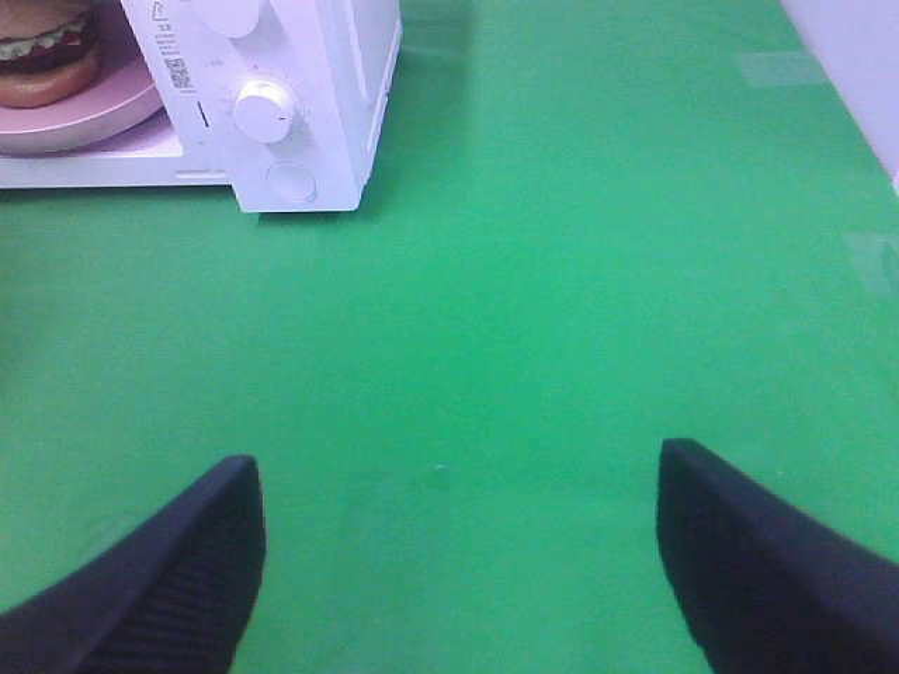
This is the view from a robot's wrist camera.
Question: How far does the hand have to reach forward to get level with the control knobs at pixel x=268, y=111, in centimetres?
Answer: 36.7

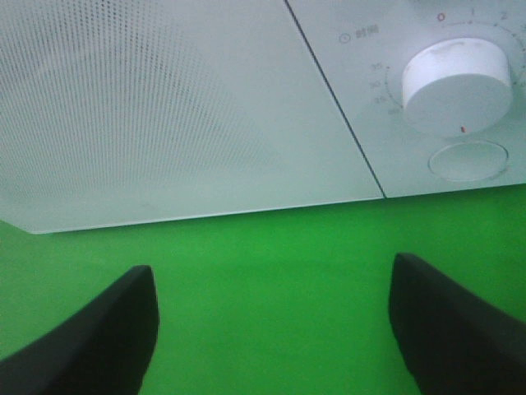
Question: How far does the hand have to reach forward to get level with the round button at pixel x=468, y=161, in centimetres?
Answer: 9.0

